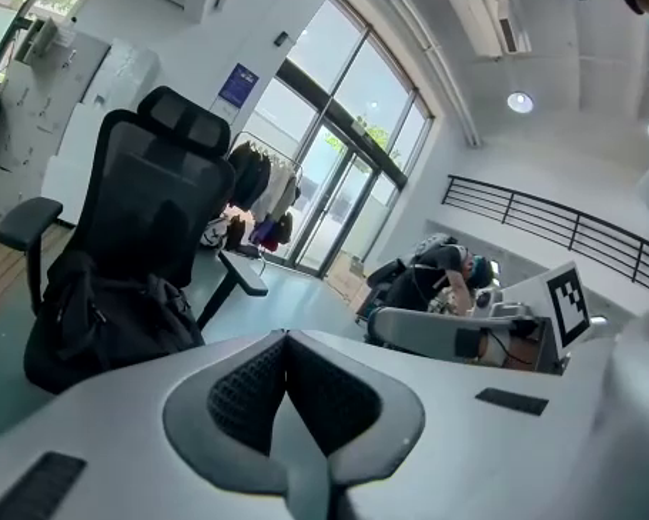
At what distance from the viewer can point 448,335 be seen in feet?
0.480

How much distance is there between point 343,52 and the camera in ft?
7.961

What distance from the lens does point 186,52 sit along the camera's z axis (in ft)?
4.076

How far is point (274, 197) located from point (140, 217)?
6.289 feet

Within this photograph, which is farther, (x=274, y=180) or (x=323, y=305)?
(x=323, y=305)

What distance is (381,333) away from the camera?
16.3cm

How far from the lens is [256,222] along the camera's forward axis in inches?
101.39

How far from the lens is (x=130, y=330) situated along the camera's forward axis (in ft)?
1.295

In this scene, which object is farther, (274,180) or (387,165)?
(387,165)

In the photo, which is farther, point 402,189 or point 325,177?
point 402,189

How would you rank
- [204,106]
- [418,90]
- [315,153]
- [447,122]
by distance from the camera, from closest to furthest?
1. [204,106]
2. [315,153]
3. [418,90]
4. [447,122]

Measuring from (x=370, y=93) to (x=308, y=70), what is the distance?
4.124 feet

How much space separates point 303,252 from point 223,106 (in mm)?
2503

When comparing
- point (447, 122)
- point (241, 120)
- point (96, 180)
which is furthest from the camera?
point (447, 122)

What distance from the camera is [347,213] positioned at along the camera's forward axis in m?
3.900

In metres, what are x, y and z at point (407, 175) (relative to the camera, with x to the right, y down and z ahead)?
(1.839, -1.776, 4.397)

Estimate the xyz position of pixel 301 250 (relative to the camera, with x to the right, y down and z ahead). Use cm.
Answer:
(-38.0, -15.4, 362.4)

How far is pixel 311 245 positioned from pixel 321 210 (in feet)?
2.033

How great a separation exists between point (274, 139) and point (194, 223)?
231.3cm

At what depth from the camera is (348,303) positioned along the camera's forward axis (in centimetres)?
363.0

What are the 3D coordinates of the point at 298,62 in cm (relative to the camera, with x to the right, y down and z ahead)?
(-23.7, -261.5, 214.7)

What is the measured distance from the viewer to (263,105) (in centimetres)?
219.8

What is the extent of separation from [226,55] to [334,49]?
177.4 cm
